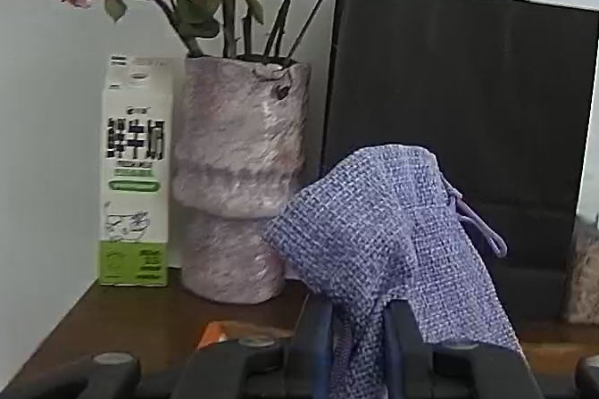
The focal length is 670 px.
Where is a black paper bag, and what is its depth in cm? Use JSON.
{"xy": [486, 81], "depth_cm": 62.8}
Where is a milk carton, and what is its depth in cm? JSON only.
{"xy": [139, 81], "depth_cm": 62.8}
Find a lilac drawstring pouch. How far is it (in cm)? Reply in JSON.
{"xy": [372, 235], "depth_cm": 15.8}
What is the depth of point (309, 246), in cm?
15.5
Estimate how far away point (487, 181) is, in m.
0.64
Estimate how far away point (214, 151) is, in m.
0.61
